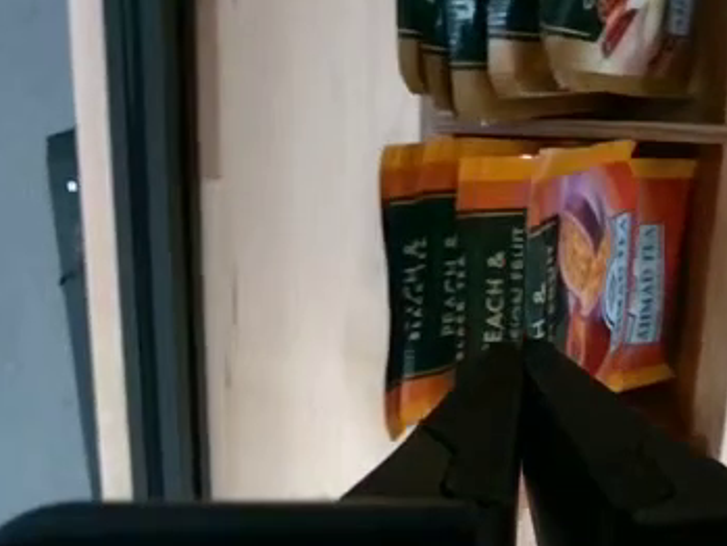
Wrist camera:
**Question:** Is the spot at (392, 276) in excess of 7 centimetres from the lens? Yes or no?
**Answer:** yes

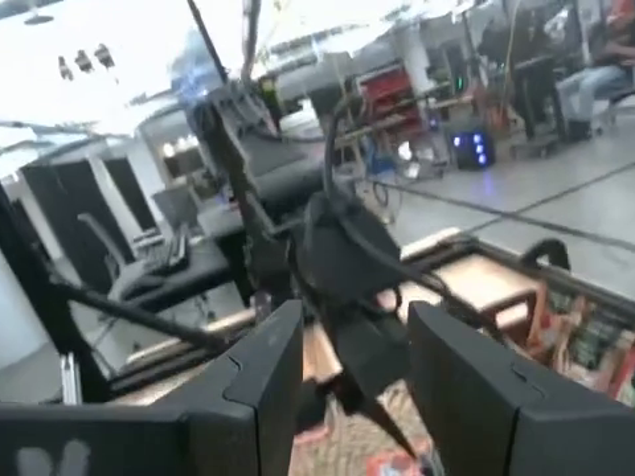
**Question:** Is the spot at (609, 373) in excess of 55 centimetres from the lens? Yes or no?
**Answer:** no

